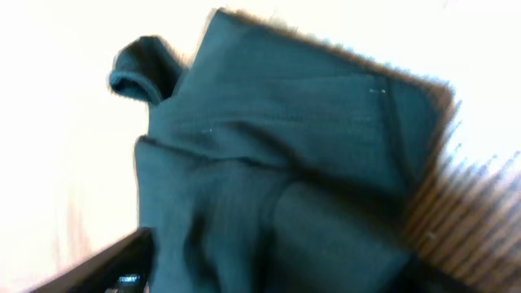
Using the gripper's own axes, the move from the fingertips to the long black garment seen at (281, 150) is 0.008 meters to the right, 0.032 meters up and 0.009 meters forward.
